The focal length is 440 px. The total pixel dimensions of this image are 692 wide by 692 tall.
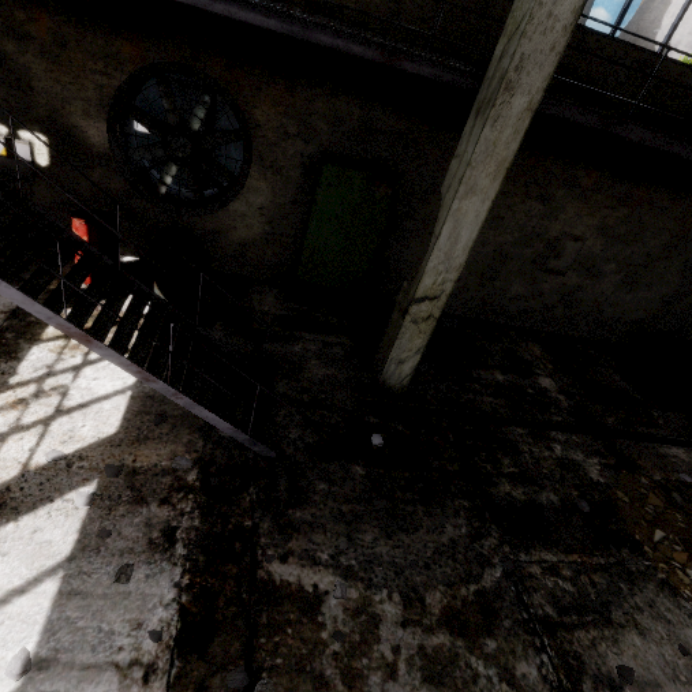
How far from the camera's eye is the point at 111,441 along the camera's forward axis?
4.45m

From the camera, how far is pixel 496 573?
177 inches

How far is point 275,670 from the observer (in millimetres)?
3187

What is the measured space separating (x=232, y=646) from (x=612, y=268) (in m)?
9.84

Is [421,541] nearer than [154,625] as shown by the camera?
No

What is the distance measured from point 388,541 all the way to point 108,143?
279 inches

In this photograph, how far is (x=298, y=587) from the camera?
12.4 ft

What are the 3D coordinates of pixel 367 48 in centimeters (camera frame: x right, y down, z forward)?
(21, -304, 469)

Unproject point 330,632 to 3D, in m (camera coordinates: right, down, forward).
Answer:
(-0.13, 2.41, 3.54)

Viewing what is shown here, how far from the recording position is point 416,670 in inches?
137

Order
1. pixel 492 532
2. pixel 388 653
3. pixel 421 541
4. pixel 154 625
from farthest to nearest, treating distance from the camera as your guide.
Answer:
pixel 492 532
pixel 421 541
pixel 388 653
pixel 154 625

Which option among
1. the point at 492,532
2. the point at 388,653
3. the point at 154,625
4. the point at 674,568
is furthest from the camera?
the point at 674,568

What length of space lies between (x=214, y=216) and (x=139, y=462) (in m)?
4.84

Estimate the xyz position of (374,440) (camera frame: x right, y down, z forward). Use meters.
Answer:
(0.35, 1.23, 5.60)

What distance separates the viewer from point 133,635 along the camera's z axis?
3095mm

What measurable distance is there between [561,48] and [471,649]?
5.59 metres

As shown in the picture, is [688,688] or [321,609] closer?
[321,609]

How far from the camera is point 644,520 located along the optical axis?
5821 mm

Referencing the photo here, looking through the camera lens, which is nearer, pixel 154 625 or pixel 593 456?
pixel 154 625

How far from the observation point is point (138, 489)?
409 cm

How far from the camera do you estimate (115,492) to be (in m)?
4.00

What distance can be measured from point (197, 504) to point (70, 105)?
6.25m

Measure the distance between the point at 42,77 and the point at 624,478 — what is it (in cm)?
1018
